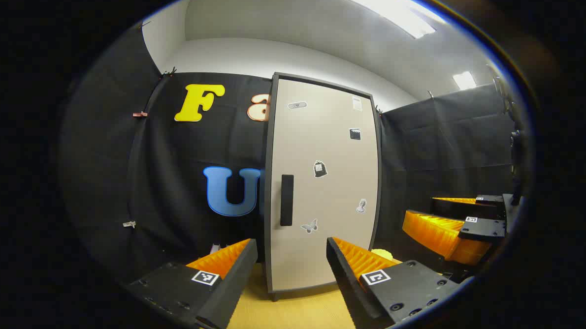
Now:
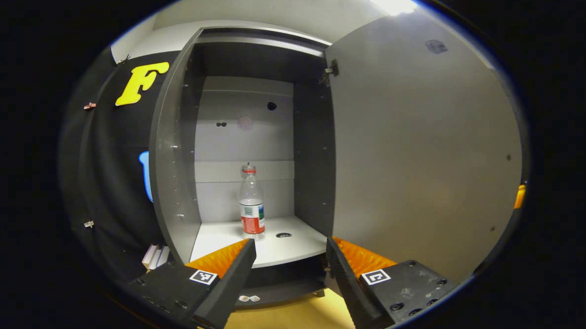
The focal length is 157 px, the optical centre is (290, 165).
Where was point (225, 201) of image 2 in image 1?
hidden
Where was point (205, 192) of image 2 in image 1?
hidden
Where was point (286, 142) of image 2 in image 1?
hidden
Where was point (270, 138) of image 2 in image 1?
hidden
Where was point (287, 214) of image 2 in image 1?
hidden
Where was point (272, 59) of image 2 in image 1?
hidden
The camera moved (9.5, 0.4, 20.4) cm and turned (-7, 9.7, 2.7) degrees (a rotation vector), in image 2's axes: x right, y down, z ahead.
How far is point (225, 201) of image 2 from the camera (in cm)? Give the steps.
In image 1: hidden, so can't triangulate
Depth ≈ 50.2 cm
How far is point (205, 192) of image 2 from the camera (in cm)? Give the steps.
In image 1: hidden, so can't triangulate
Depth ≈ 47.4 cm
